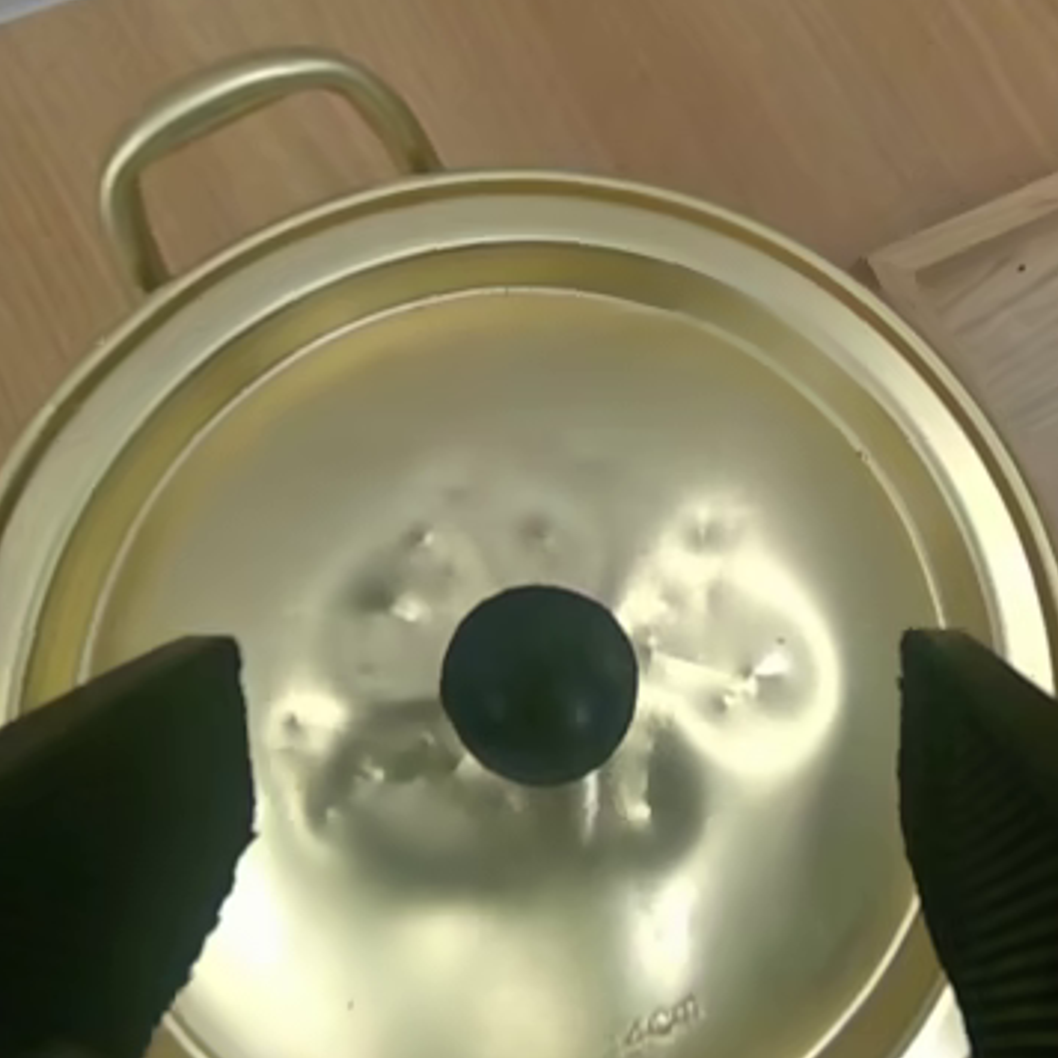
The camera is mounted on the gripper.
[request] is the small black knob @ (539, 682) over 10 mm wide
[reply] Yes
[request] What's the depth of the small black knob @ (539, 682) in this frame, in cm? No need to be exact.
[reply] 15 cm
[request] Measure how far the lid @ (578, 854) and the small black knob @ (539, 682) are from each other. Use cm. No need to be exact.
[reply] 3 cm
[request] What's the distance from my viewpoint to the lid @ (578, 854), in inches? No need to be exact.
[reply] 6 in
